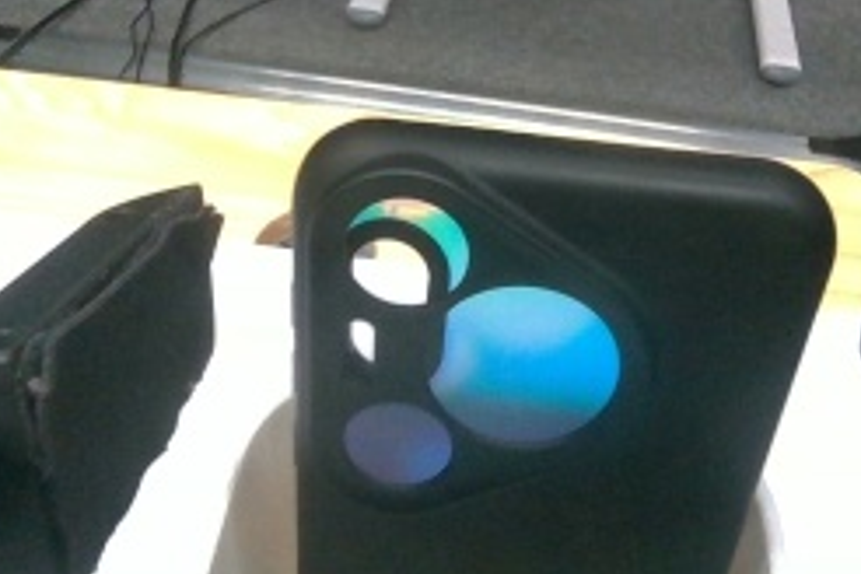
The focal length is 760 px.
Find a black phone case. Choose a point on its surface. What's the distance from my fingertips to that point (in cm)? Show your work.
Where the fingertips would meet: pixel (520, 227), depth ≈ 11.2 cm
Black phone case: pixel (561, 379), depth ≈ 11.5 cm
Ahead = object depth - fingertip depth = 11.5 - 11.2 = 0.3 cm
Right of the fingertips ≈ 0.7 cm
Down from the fingertips ≈ 2.3 cm
Straight-line distance = sqrt(ahead^2 + right^2 + down^2) = sqrt(0.3^2 + 0.7^2 + 2.3^2) = 2.4 cm
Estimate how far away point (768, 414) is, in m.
0.10
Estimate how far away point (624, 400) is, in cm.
11.6
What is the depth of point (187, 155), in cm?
33.6
